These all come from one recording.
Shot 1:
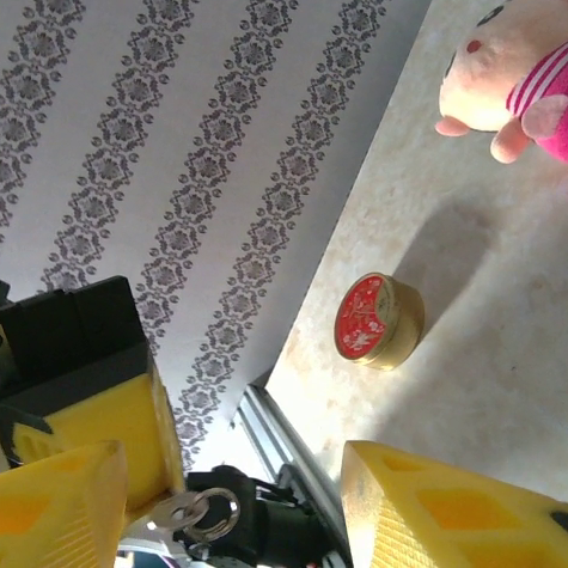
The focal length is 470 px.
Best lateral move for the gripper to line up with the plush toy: right.
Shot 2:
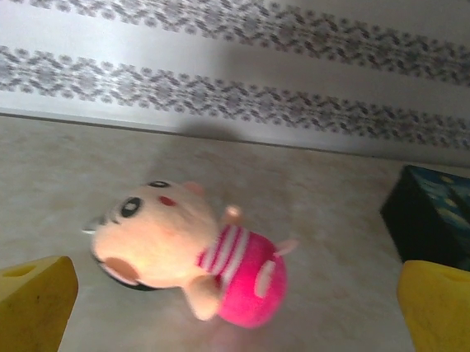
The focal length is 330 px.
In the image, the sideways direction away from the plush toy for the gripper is right.
